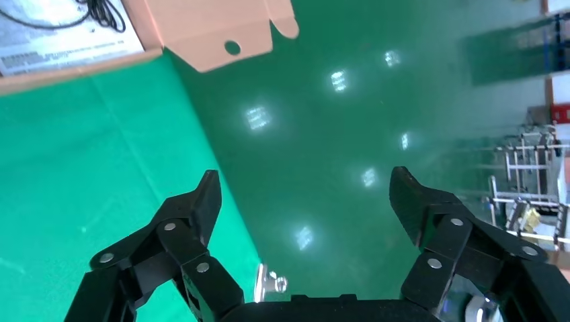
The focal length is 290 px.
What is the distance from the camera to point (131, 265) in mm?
92

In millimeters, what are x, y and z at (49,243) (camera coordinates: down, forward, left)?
(90, 326, 267)

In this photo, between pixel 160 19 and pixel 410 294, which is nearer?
pixel 410 294

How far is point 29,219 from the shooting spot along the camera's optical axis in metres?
0.314

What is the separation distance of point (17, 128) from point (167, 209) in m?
0.313

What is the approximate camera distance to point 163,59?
416 mm

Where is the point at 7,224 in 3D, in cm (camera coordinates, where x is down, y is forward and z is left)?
(6.3, 30.3, 29.1)

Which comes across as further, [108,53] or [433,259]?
[108,53]

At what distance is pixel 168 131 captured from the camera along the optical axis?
0.420m

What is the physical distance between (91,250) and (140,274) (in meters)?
0.326

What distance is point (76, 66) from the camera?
0.341 metres

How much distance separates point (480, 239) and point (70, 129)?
40.5cm

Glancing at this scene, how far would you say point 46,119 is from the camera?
325mm

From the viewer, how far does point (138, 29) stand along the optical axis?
15.29 inches

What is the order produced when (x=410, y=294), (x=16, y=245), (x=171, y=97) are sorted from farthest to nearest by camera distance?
(x=171, y=97)
(x=16, y=245)
(x=410, y=294)

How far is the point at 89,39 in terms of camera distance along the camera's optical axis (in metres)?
0.351

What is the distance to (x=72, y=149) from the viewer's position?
341 millimetres

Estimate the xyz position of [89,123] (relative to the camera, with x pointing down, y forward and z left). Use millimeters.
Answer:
(-50, 353, 240)

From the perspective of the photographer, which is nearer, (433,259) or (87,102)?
(433,259)

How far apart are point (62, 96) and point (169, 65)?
140 millimetres

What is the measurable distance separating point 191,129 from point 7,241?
0.244 meters

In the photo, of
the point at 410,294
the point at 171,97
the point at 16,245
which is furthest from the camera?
the point at 171,97

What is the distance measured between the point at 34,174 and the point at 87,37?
172mm
